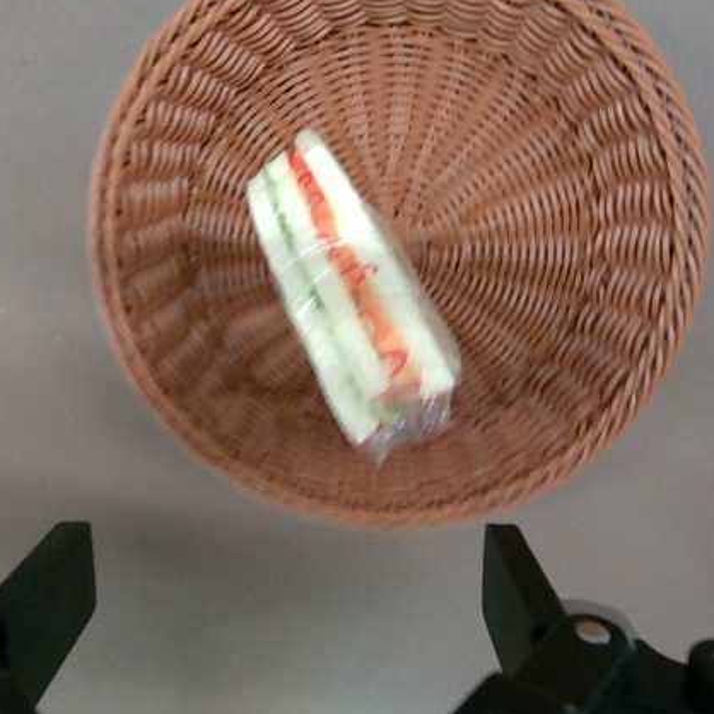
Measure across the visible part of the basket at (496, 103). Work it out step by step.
True size ≈ 28.5 cm
Edges: (93, 222), (708, 222)
Size in the image = 708 − 93 = 615 px
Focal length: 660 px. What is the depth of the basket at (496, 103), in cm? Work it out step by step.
Distance = focal length × true size ÷ size in the image = 660 × 28.5 ÷ 615 = 30.6 cm
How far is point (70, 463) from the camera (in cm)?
41.6
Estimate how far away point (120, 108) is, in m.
0.297
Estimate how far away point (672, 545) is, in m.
0.414
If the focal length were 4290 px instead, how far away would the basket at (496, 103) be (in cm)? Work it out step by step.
Distance = focal length × true size ÷ size in the image = 4290 × 28.5 ÷ 615 = 198.8 cm
